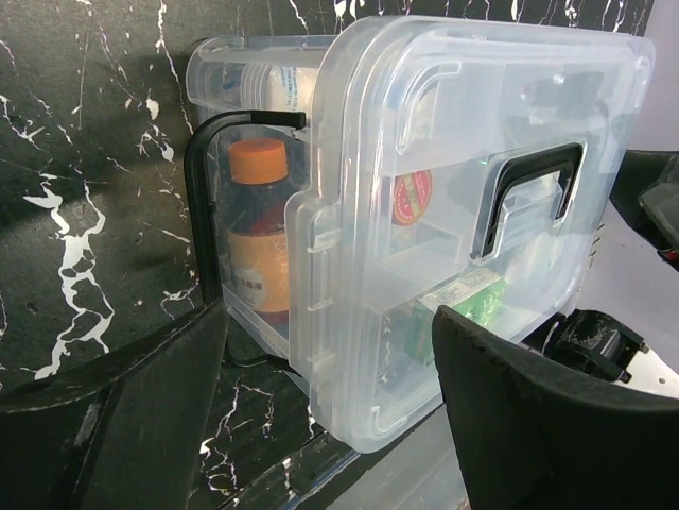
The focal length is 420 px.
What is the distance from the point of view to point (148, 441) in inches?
3.46

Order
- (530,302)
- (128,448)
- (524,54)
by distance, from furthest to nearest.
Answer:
1. (530,302)
2. (524,54)
3. (128,448)

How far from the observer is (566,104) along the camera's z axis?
177 millimetres

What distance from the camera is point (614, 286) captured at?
75.8 cm

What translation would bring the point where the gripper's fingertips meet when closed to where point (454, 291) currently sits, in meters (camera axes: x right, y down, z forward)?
(0.054, -0.005, 0.028)

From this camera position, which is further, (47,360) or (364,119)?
(47,360)

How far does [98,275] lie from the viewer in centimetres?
20.5

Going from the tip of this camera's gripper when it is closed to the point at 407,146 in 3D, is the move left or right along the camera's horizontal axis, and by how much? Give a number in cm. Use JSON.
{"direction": "right", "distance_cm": 2.4}

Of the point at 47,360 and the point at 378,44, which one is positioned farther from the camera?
the point at 47,360

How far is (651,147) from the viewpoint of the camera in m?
0.625

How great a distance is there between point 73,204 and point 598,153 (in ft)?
0.878

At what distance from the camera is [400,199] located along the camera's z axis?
0.128 m

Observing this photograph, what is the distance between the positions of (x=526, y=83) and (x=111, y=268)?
0.203m

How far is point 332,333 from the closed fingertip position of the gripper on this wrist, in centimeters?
1.1

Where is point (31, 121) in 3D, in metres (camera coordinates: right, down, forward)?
(-0.121, -0.055, 0.166)

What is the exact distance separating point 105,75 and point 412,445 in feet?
1.761

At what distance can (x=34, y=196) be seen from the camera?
6.92 inches

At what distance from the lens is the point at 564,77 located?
16.7 cm

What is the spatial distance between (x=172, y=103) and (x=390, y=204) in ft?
0.436

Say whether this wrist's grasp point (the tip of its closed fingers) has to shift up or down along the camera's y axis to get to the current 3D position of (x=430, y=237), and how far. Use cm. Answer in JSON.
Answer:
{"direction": "up", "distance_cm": 2.6}

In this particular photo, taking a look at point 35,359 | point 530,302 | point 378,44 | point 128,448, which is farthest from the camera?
point 530,302

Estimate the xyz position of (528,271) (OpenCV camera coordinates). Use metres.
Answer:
(0.107, 0.007, 0.226)

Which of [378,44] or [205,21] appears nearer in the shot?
[378,44]

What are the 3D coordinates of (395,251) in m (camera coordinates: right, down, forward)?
(0.021, -0.002, 0.137)

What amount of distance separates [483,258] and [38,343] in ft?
0.694

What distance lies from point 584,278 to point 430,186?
0.805 metres

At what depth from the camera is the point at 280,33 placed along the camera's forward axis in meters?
0.221
